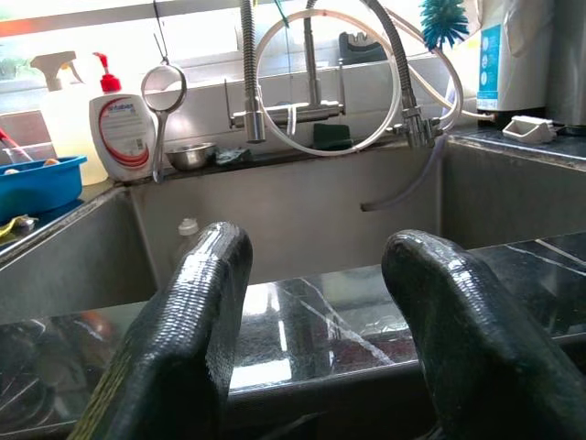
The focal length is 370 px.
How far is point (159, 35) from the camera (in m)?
0.585
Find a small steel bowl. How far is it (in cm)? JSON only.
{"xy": [189, 158], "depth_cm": 57.7}
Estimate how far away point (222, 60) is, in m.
0.674
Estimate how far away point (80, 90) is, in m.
0.557
